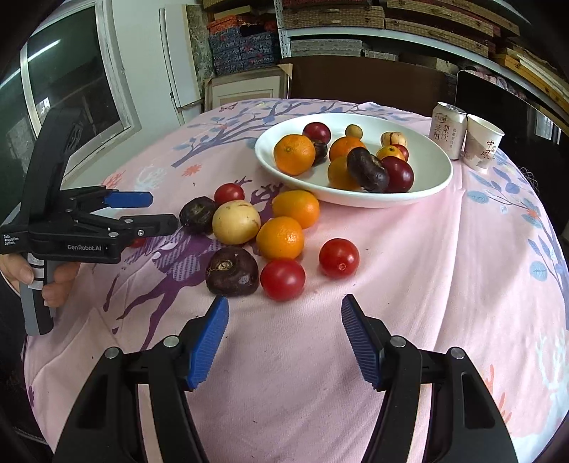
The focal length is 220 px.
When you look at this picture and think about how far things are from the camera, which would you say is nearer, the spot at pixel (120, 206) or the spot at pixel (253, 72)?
spot at pixel (120, 206)
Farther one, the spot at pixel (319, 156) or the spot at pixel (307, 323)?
spot at pixel (319, 156)
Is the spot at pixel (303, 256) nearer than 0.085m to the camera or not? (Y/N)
N
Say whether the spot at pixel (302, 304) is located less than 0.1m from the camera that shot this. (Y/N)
N
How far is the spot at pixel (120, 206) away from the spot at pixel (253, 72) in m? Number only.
1.248
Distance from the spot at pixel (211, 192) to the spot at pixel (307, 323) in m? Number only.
0.195
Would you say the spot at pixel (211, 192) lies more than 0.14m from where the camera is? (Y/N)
Y
